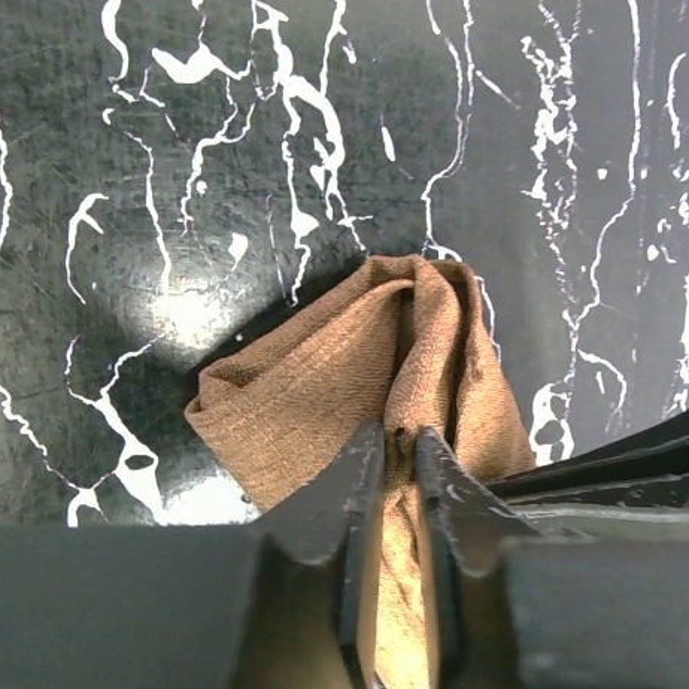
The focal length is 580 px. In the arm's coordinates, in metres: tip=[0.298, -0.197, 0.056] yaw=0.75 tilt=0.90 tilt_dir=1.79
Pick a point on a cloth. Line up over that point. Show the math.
Cloth: at (394, 346)
Where the gripper would land: (382, 430)
Error right in the image ~ 0.013 m
Error up in the image ~ 0.022 m
Image right, in the arm's axes = (cos(yaw), sin(yaw)) = (cos(0.75), sin(0.75)) = (0.732, 0.682)
Image up, in the arm's axes = (-sin(yaw), cos(yaw)) = (-0.682, 0.732)
Move = error right * image right + error up * image up = 0.013 * (0.732, 0.682) + 0.022 * (-0.682, 0.732) = (-0.005, 0.025) m
New position = tip + move = (0.298, -0.197) + (-0.005, 0.025) = (0.293, -0.172) m
Distance to move = sqrt((-0.005)**2 + 0.025**2) = 0.025 m
Lined up before moving (within 0.02 m)? 0.025 >= 0.02, so no
